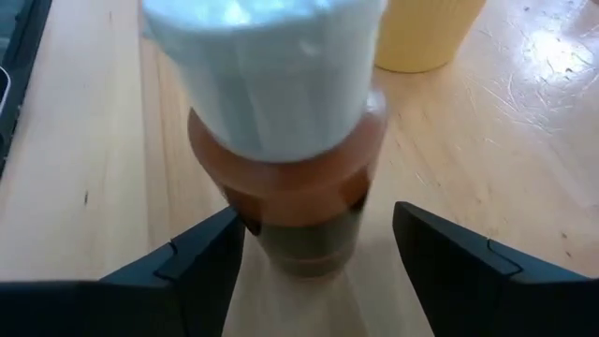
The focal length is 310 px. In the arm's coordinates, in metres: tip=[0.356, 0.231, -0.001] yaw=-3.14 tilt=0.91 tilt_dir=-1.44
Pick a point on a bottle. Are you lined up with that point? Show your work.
Bottle: pixel (280, 149)
Where the gripper would land if it went straight down: (329, 227)
Offset right in the picture ≈ -0.002 m
Offset up in the picture ≈ -0.014 m, after correcting for the viewing angle (in raw pixels, the point is above the landing spot)
Picture right, in the arm's axes = (cos(yaw), sin(yaw)) = (cos(-3.14), sin(-3.14)) = (-1.000, -0.002)
Picture up, in the arm's axes = (-sin(yaw), cos(yaw)) = (0.002, -1.000)
Move = offset right × picture right + offset up × picture up = -0.002 × (-1.000, -0.002) + (-0.014) × (0.002, -1.000) = (0.002, 0.014) m
New position = tip + move = (0.356, 0.231) + (0.002, 0.014) = (0.358, 0.245) m
Length of the move = √(0.002² + 0.014²) = 0.014 m
Lined up (within 0.02 m)? 0.014 < 0.02, so yes
